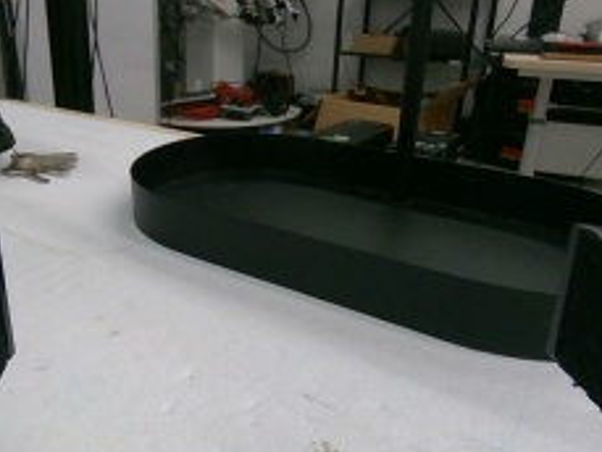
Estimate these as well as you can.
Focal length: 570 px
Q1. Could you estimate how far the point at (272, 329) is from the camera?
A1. approximately 24.3 cm

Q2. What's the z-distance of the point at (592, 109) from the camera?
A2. approximately 186.5 cm

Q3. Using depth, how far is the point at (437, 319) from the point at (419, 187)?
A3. approximately 15.7 cm

